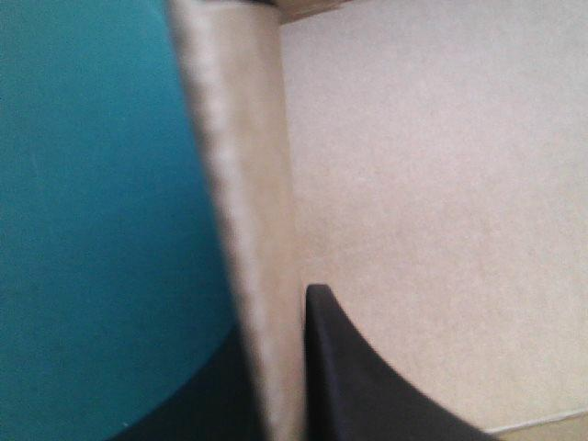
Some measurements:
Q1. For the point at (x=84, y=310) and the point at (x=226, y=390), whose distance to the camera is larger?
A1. The point at (x=84, y=310), it's more distant.

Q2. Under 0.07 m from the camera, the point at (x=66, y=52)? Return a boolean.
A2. false

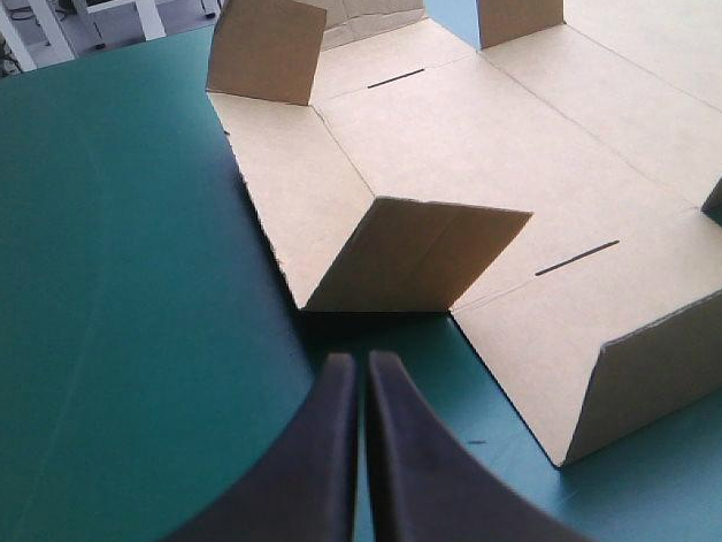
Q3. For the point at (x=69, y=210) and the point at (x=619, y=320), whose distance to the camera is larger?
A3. The point at (x=69, y=210), it's more distant.

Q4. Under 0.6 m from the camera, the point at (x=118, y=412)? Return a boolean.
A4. true

